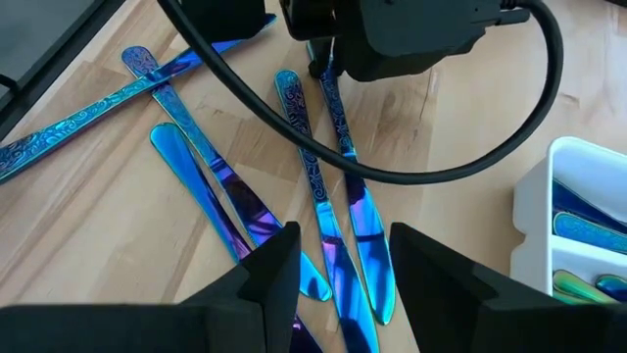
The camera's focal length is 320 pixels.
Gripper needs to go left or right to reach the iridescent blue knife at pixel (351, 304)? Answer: right
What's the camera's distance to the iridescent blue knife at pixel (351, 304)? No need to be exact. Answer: 19 centimetres
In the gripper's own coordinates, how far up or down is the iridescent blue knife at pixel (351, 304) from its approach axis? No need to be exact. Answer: 8 centimetres down
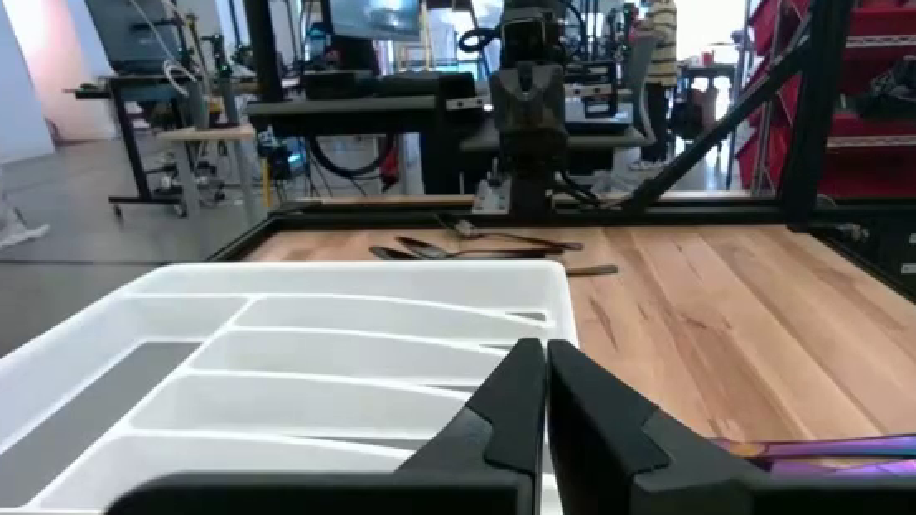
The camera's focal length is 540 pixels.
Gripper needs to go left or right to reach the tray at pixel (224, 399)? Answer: left
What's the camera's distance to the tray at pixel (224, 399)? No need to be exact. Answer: 34 centimetres
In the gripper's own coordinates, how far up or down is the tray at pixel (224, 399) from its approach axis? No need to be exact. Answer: 14 centimetres down
